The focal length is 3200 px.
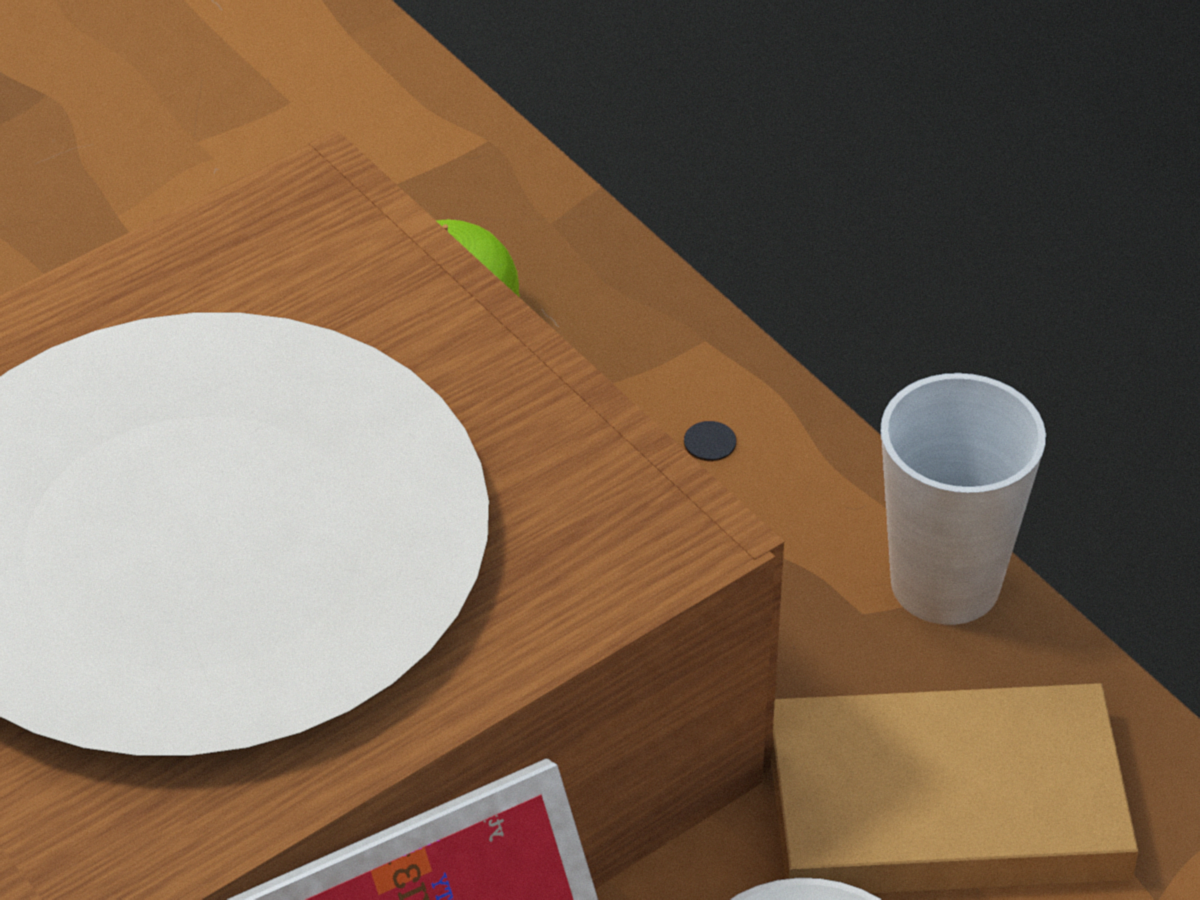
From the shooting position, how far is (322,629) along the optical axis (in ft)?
4.105

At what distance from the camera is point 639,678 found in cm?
127.5

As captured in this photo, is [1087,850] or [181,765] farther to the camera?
[1087,850]

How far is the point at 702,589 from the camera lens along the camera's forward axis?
1.273 meters

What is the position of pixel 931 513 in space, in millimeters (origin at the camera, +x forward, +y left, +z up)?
(1392, -144, -28)

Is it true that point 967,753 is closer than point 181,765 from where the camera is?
No

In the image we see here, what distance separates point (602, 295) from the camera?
5.260ft

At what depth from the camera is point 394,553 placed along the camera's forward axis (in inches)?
50.17

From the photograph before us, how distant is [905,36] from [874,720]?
575mm

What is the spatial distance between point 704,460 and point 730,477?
1.6 cm

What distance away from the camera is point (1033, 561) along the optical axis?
1.985 meters

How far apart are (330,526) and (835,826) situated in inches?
9.91

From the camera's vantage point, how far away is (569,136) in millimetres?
2241

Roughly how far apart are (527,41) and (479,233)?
704 millimetres

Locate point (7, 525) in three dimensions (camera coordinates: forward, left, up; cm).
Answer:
(128.8, 23.9, -3.0)

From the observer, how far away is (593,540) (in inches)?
50.82

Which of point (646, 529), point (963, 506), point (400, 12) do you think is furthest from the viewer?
point (400, 12)
